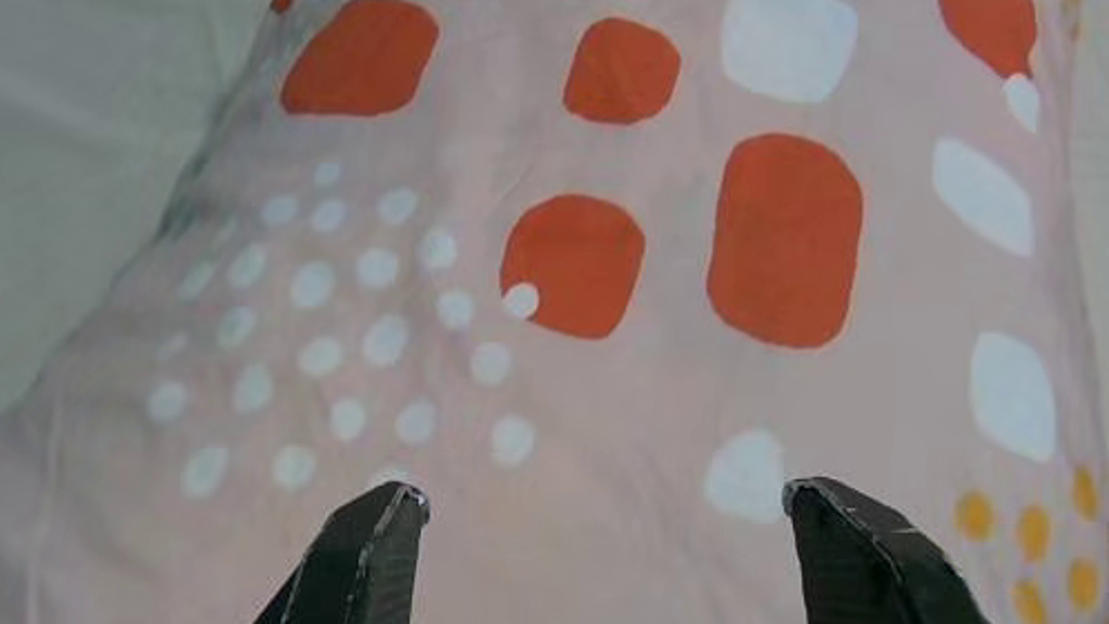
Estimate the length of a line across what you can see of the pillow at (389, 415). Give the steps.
Physical span ≈ 32.2 cm
Edges: (7, 415), (1096, 415)
Span in pixels = 1096 − 7 = 1089 px
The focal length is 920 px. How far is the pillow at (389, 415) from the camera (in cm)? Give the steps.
Distance from the camera = focal length × physical span / span in pixels = 920 × 32.2 / 1089 = 27.2 cm
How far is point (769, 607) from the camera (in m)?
0.23
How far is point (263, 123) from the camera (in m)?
0.32
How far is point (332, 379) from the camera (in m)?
0.26
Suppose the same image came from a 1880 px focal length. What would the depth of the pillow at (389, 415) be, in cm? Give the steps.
Distance from the camera = focal length × physical span / span in pixels = 1880 × 32.2 / 1089 = 55.6 cm
